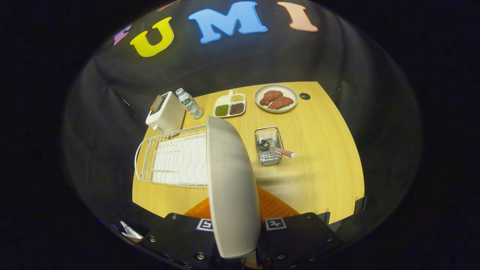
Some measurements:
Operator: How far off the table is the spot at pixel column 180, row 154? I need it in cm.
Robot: 1.8 centimetres
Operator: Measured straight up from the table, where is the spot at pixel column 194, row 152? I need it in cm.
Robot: 1.6 centimetres
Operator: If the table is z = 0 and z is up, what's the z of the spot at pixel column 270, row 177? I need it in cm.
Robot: 0.0 centimetres
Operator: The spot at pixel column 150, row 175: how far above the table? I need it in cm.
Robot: 2.1 centimetres
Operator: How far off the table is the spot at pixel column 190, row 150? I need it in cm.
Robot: 1.6 centimetres
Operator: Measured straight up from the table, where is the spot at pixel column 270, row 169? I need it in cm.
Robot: 0.0 centimetres
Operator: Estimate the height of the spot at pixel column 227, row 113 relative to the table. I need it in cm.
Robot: 2.2 centimetres
